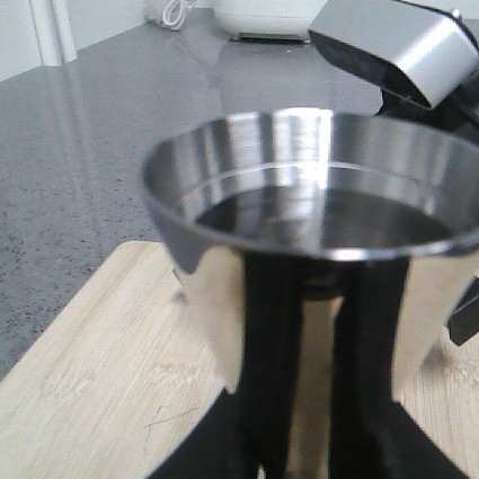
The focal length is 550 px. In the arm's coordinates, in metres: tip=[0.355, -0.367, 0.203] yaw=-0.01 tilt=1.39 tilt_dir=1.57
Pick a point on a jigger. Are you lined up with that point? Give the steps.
Jigger: pixel (327, 236)
Going straight down, the gripper lands at: (305, 406)
Gap right in the image ≈ 0.005 m
Gap up in the image ≈ 0.001 m
Image right, in the arm's axes = (cos(yaw), sin(yaw)) = (cos(-0.01), sin(-0.01)) = (1.000, -0.010)
Image up, in the arm's axes = (-sin(yaw), cos(yaw)) = (0.010, 1.000)
Move = gap right × image right + gap up × image up = 0.005 × (1.000, -0.010) + 0.001 × (0.010, 1.000) = (0.005, 0.001) m
Target = tip + move = (0.355, -0.367) + (0.005, 0.001) = (0.360, -0.366) m
Distance to move = √(0.005² + 0.001²) = 0.005 m
Lined up (within 0.02 m)? 0.005 < 0.02, so yes
